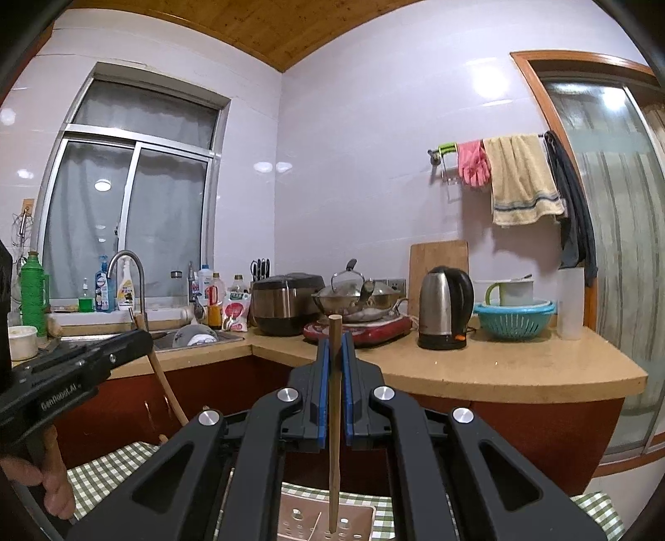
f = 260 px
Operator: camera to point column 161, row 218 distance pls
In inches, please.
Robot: 49.6 in
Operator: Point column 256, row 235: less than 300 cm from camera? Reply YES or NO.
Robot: YES
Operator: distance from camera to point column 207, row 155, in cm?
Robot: 138.1 cm
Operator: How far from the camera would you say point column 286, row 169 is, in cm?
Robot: 162.8 cm
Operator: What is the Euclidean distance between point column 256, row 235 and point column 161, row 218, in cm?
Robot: 63.8 cm
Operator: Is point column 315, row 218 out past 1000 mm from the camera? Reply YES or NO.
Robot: YES
